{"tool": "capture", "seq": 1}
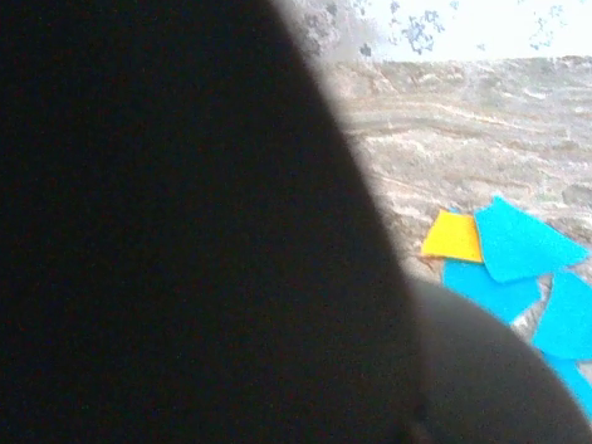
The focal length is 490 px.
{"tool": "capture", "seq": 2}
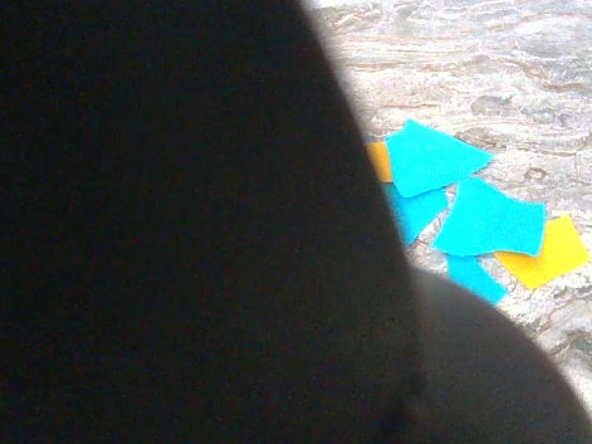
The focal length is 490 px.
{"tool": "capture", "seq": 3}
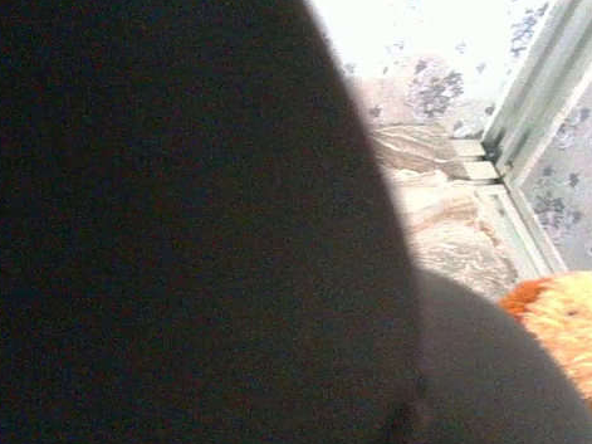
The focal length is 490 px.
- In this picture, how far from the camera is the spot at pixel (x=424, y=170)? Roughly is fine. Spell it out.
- four hundred four millimetres
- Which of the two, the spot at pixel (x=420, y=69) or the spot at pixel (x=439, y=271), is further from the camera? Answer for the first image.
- the spot at pixel (x=420, y=69)
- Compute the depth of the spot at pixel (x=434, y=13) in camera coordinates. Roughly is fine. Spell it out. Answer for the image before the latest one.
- four hundred sixty-three millimetres
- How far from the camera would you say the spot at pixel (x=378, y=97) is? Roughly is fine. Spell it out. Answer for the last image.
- four hundred thirteen millimetres
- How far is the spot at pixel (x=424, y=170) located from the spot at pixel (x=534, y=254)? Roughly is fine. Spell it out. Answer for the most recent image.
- one hundred fourteen millimetres
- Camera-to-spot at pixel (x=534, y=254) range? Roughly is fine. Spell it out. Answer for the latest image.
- three hundred eighty-eight millimetres
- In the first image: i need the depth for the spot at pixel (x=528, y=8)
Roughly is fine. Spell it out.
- four hundred forty-three millimetres
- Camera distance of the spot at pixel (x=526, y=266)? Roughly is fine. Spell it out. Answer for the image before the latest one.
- two hundred ninety-seven millimetres
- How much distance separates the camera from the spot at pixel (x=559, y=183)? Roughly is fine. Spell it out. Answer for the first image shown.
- three hundred seventy-three millimetres
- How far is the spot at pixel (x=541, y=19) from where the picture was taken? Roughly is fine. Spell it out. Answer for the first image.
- four hundred fifty millimetres
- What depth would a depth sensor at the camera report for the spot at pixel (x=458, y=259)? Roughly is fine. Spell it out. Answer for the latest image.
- three hundred fifty millimetres
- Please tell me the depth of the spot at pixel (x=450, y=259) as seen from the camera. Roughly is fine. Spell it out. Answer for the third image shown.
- three hundred fifty millimetres
